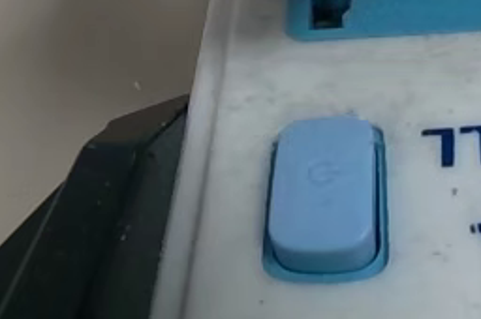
The small blue switch has a width of 1.1 centimeters.
The range from the camera to the small blue switch is 7.6 centimeters.
